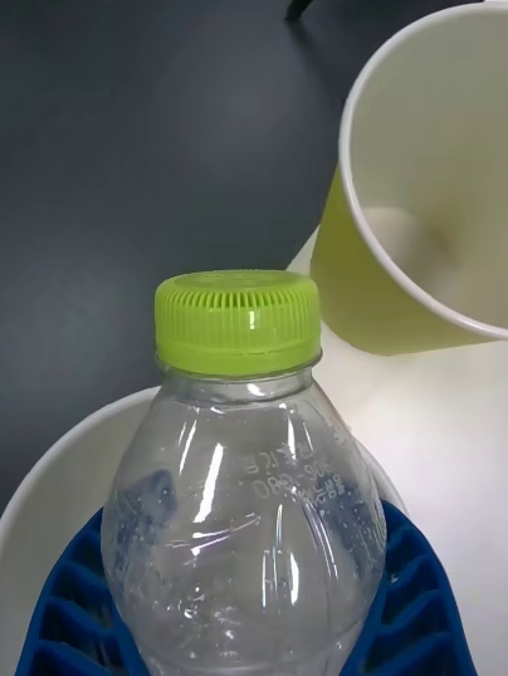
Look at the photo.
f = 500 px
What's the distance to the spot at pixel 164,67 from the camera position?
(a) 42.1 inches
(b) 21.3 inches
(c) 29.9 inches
a
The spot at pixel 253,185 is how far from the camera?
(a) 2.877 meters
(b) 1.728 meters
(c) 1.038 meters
c
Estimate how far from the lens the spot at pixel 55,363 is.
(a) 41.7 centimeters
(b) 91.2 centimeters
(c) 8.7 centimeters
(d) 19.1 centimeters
b
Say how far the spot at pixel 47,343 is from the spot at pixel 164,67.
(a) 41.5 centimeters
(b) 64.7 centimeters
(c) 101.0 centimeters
b
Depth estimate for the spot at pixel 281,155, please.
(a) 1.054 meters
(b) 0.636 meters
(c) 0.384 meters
a
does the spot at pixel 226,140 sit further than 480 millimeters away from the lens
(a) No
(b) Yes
b
